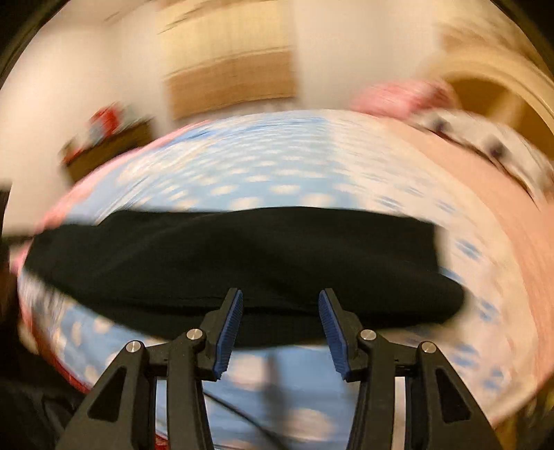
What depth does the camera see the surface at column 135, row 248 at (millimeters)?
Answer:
Maybe 199 mm.
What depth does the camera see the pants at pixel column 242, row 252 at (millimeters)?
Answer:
Maybe 172 mm.
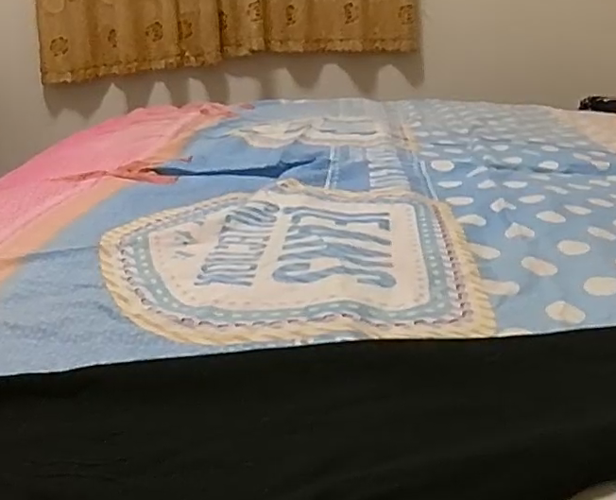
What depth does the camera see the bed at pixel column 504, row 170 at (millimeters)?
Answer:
Maybe 755 mm.
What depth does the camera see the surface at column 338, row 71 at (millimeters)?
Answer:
Maybe 2202 mm.
